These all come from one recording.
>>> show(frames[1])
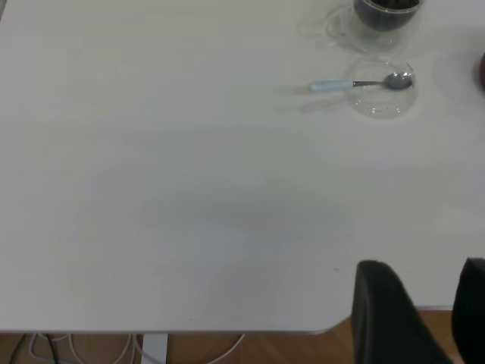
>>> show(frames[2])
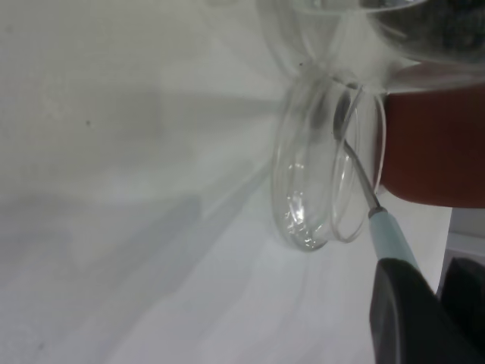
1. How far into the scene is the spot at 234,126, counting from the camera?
163 mm
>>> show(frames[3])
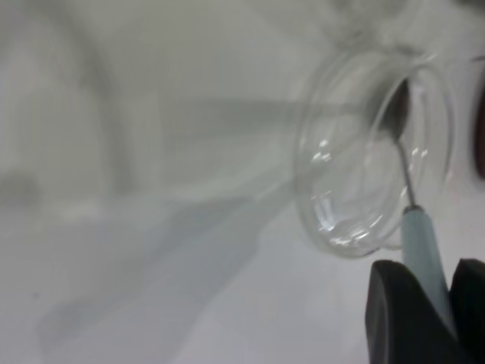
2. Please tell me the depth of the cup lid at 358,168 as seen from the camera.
206 mm
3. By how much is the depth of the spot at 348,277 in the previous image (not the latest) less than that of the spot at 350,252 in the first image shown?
164 mm
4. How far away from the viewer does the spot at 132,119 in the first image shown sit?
540 mm
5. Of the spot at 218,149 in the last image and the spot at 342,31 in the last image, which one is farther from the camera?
the spot at 342,31 in the last image
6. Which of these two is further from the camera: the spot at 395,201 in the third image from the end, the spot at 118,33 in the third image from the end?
the spot at 118,33 in the third image from the end
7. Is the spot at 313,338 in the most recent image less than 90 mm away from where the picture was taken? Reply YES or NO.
NO
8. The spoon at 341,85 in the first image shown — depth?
565 mm
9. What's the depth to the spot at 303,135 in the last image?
179 mm
